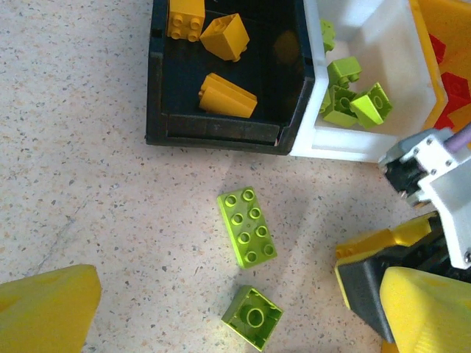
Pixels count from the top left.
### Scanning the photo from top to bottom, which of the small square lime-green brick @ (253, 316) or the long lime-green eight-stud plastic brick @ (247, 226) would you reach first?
The long lime-green eight-stud plastic brick

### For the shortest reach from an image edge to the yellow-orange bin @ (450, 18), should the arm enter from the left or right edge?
Right

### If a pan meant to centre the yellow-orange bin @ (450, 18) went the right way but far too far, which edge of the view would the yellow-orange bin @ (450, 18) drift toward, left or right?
Left

